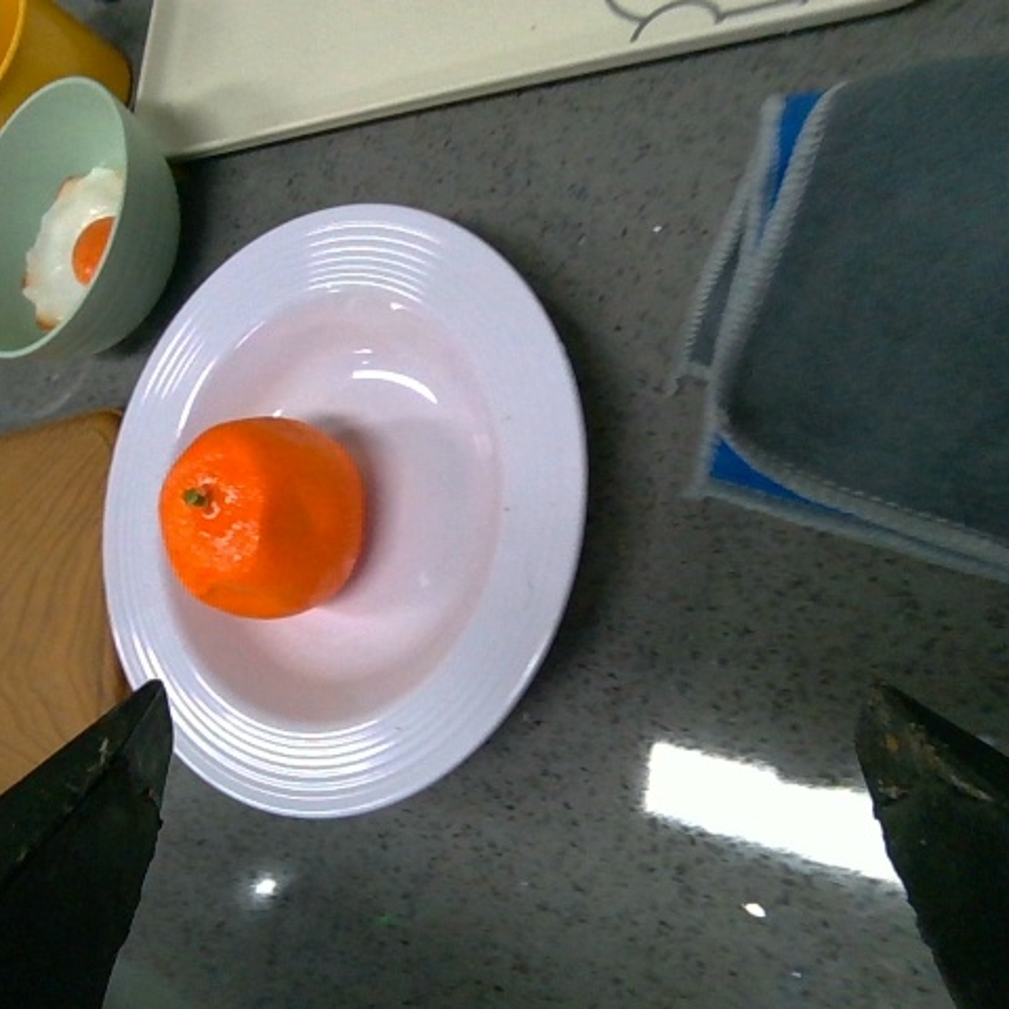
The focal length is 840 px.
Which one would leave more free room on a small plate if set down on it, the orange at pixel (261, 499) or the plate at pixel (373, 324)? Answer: the orange
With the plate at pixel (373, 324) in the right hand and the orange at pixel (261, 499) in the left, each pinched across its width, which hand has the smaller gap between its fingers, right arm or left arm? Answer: left arm
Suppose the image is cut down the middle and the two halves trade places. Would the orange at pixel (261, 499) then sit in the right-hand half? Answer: yes
